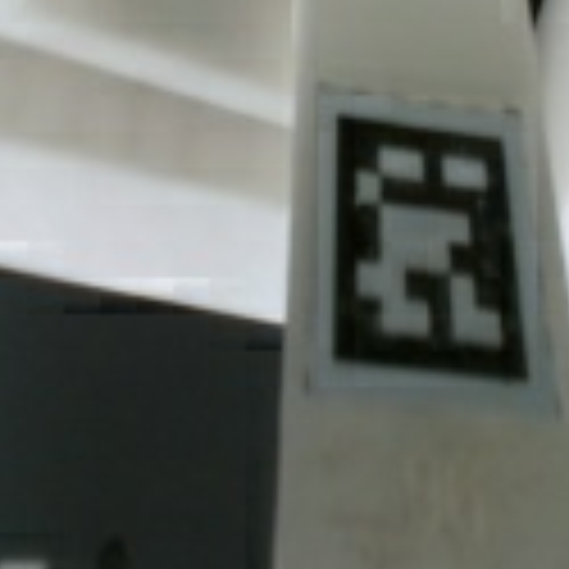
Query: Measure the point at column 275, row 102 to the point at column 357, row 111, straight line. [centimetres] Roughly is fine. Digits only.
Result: 4
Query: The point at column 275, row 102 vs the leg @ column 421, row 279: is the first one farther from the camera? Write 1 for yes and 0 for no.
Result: 1
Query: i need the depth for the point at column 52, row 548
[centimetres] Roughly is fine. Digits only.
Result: 26
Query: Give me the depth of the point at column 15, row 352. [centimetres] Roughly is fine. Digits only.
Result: 21
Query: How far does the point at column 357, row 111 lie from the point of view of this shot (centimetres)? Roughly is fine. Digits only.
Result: 8
